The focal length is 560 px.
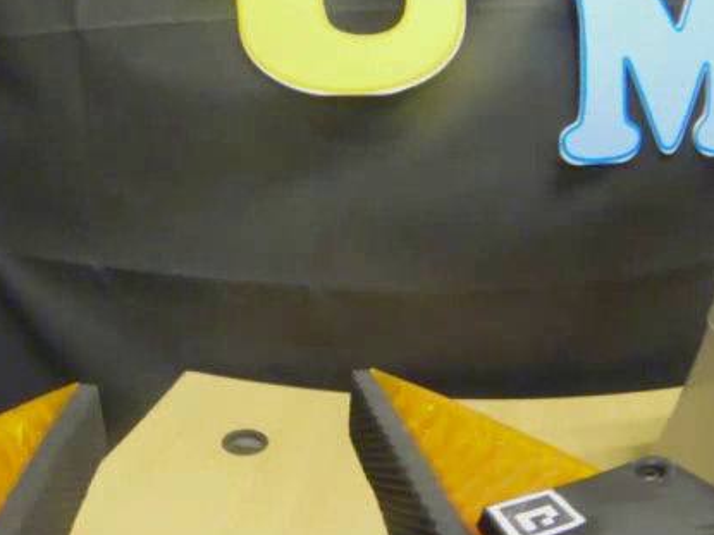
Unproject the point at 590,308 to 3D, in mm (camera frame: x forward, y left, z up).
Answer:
(813, -369, -91)

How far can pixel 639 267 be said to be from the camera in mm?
787

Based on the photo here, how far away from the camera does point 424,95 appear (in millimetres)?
709

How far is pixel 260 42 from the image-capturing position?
689mm

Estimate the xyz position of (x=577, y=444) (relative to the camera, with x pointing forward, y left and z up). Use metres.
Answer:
(0.721, -0.331, -0.303)

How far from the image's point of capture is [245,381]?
88.1 cm

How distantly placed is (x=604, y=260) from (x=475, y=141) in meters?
0.292

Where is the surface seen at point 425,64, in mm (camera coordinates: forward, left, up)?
(696, -104, 301)

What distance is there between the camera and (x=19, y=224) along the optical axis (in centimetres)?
80.4

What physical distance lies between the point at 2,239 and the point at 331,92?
635 mm

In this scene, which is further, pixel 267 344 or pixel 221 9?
pixel 267 344

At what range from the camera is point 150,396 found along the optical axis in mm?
909

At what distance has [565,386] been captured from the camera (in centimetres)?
86.4

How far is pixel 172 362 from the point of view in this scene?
2.878 ft

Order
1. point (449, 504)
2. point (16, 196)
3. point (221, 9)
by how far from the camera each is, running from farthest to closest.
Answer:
1. point (16, 196)
2. point (221, 9)
3. point (449, 504)

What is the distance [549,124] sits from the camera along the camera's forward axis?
2.354 ft

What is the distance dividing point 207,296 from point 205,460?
11.36 inches

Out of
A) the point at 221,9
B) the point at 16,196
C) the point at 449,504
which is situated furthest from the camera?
the point at 16,196

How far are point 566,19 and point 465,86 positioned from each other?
7.52 inches

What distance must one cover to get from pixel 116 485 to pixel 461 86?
29.19 inches

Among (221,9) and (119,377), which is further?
(119,377)

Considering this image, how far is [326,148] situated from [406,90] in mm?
144

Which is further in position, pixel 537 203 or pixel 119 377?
pixel 119 377
